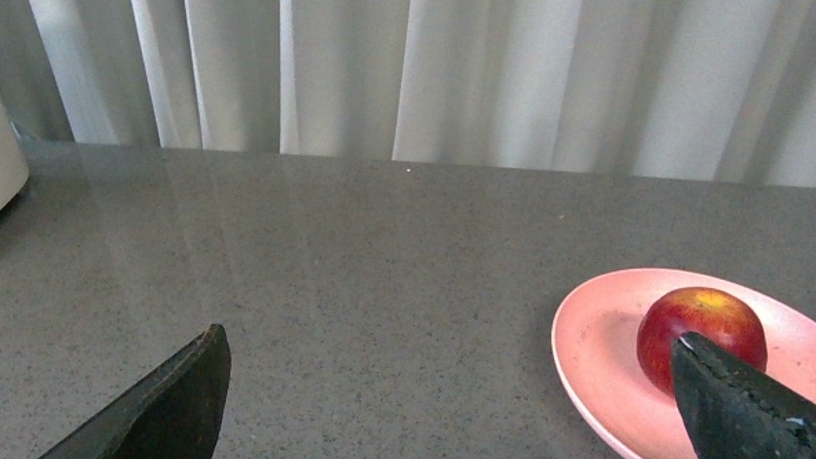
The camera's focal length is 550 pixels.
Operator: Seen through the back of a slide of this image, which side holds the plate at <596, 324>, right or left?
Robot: left
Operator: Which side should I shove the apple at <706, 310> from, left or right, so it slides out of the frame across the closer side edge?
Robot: left
